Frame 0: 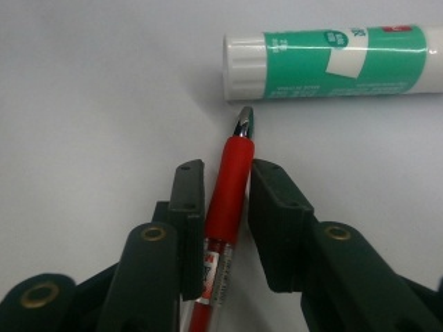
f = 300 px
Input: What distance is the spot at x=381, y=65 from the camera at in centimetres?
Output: 11 centimetres
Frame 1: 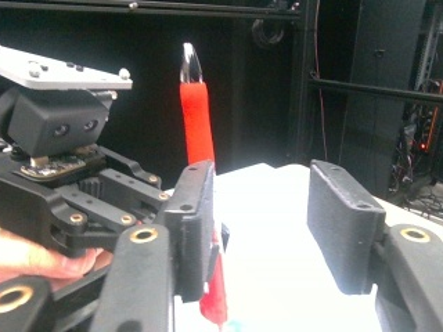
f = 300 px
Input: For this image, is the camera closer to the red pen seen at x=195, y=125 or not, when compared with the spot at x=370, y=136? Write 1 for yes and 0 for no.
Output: 1
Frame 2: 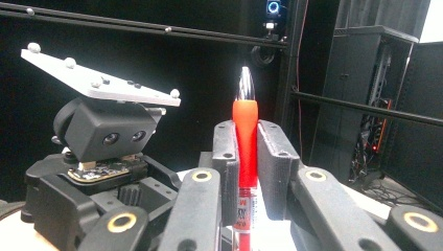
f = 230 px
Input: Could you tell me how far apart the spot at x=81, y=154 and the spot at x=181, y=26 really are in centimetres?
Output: 108 centimetres
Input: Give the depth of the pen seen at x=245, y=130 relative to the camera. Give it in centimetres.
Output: 11 centimetres
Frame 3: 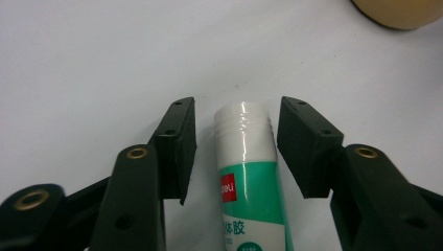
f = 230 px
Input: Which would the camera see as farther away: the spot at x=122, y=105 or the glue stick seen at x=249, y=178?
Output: the spot at x=122, y=105
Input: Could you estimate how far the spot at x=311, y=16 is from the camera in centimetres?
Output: 15 centimetres
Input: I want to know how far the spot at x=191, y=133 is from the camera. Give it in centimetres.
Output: 9 centimetres
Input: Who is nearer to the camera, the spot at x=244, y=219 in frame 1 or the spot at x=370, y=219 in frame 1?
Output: the spot at x=370, y=219 in frame 1
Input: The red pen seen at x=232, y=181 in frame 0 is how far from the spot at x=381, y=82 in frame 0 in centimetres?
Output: 7 centimetres
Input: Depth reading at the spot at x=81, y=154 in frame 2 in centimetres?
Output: 12 centimetres
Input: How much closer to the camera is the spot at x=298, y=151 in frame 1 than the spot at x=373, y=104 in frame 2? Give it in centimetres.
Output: 30 centimetres
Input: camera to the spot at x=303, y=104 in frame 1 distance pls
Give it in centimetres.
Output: 146 centimetres
